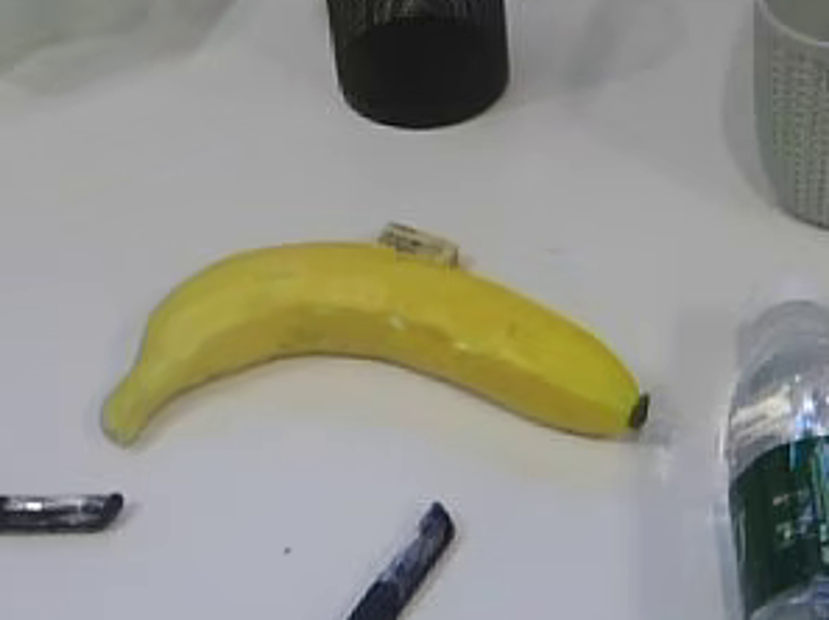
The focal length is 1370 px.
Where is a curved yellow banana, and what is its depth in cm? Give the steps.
Pixel: (375, 303)
Opposite edges: (145, 344), (594, 337)
Span in pixels = sqrt((594 - 145)^2 + (344 - 337)^2) = 449 px
Actual span ≈ 16.3 cm
Depth = focal length * actual span / span in pixels = 1370 * 16.3 / 449 = 49.7 cm
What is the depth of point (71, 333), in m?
0.541
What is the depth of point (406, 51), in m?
0.595
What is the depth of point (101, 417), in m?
0.498
